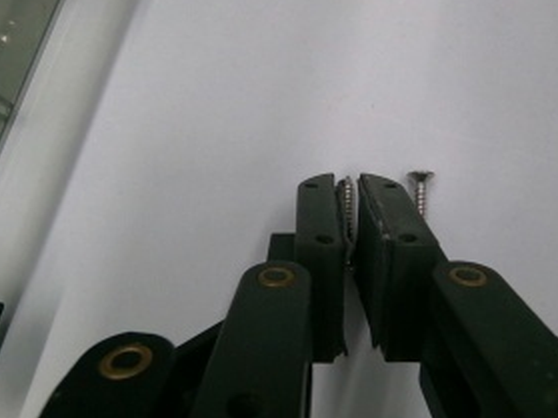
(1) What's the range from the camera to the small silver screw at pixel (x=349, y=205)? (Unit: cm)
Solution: 10.2 cm
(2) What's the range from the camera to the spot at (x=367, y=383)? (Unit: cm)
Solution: 10.4 cm
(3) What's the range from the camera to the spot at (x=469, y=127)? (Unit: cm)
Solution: 11.5 cm
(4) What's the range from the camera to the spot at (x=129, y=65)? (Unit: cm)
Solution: 12.7 cm
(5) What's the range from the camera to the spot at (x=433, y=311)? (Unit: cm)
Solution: 6.8 cm
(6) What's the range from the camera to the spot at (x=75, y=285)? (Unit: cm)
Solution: 11.4 cm
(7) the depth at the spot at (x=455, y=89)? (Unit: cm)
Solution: 11.8 cm
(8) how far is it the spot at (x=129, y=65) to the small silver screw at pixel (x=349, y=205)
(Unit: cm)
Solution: 7.5 cm
